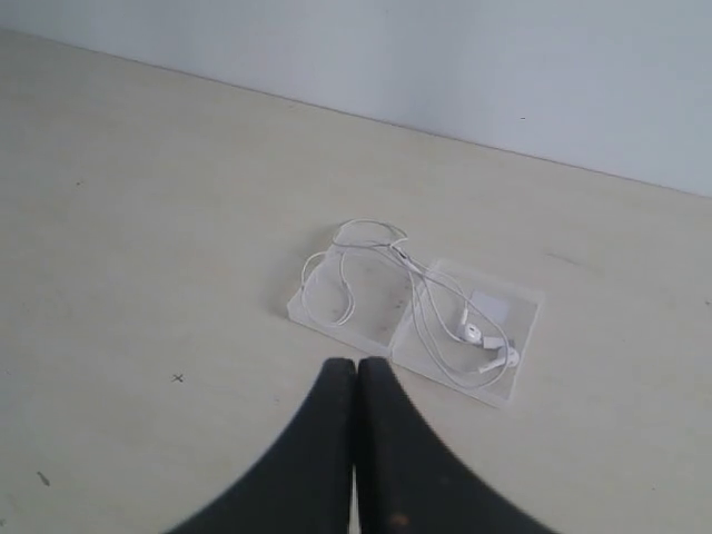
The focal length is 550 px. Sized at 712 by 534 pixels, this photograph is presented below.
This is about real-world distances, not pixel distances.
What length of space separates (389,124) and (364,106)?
0.037 m

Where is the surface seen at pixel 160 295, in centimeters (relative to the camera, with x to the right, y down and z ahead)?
(-17.2, 4.4, 48.8)

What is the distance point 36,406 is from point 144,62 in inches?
20.29

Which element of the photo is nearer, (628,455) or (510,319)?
(628,455)

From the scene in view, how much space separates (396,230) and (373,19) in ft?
0.733

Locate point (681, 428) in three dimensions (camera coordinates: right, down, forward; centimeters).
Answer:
(23.3, 13.0, 39.4)

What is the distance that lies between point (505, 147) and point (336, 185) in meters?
0.196

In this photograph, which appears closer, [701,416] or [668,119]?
[701,416]

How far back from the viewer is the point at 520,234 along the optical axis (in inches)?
20.81

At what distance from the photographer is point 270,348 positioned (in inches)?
17.62

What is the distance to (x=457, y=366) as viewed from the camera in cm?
43.1

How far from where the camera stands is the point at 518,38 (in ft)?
1.709

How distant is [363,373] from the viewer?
10.7 centimetres

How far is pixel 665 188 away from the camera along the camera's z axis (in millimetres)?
570

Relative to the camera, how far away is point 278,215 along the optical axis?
0.556 meters

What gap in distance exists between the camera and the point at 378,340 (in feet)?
1.472

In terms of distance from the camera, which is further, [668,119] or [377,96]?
[377,96]
